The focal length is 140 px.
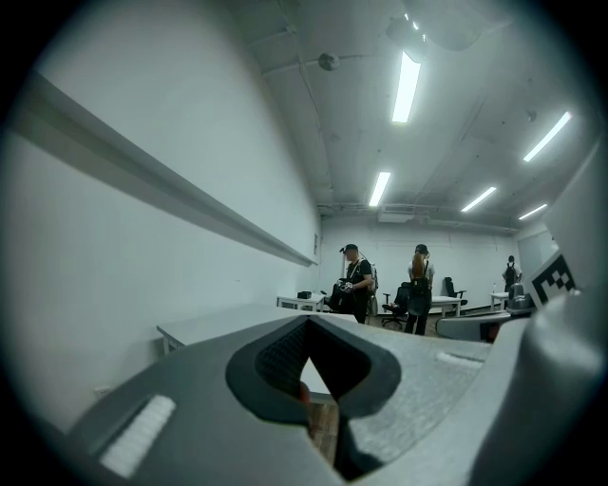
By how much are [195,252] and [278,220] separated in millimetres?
967

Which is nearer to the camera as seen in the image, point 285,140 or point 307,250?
point 285,140

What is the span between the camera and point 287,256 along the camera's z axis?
220.6 centimetres

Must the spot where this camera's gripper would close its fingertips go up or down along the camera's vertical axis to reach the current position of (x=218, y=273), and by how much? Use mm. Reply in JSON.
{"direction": "down", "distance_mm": 169}

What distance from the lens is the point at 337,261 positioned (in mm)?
4052

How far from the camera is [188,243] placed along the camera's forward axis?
720 millimetres

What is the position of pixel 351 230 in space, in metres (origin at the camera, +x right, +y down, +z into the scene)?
(1.416, -0.404, 4.182)

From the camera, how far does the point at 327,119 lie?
1691 mm

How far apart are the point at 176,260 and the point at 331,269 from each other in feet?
12.346

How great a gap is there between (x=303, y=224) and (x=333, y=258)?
1.944 m

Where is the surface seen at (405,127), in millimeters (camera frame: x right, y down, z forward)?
(1550, -1800, 1580)

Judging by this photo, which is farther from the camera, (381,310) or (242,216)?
(381,310)

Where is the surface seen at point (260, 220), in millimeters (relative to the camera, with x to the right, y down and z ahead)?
(-394, -205, 1239)

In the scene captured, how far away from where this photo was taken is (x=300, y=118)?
5.155ft

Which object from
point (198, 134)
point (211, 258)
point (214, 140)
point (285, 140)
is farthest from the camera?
point (285, 140)

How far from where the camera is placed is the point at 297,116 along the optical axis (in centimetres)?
154.3

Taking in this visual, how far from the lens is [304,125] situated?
5.531 feet

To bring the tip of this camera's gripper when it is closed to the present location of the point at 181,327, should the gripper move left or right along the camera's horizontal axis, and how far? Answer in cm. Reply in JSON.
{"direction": "left", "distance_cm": 60.6}

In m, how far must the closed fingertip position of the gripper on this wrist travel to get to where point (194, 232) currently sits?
0.955

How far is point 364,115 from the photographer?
5.089ft

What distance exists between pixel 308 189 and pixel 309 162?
0.590m

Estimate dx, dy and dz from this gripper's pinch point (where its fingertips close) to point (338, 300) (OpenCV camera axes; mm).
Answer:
(703, 1150, 2752)

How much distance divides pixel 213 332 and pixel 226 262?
22.58 inches

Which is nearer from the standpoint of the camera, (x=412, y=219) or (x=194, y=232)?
(x=194, y=232)

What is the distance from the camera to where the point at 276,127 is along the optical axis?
1.435 meters

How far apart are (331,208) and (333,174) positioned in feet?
3.737

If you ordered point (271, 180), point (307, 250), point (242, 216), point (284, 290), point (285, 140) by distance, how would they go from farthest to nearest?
point (307, 250) > point (284, 290) > point (285, 140) > point (271, 180) > point (242, 216)
